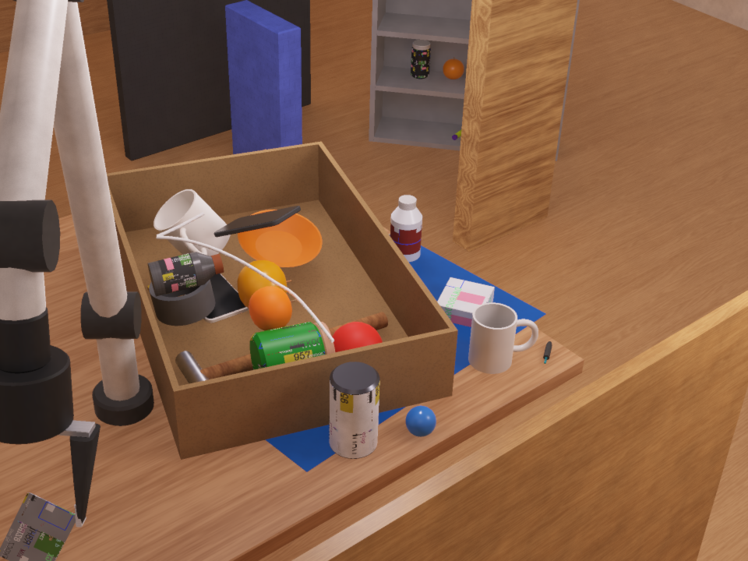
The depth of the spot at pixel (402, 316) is 1.68 m.
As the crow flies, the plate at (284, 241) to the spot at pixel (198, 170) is 0.22 m.
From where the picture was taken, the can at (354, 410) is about 1.39 m away.
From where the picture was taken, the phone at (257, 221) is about 1.71 m away.
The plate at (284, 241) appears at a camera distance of 1.81 m.
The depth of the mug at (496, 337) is 1.56 m.
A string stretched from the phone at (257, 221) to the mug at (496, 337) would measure 0.43 m.
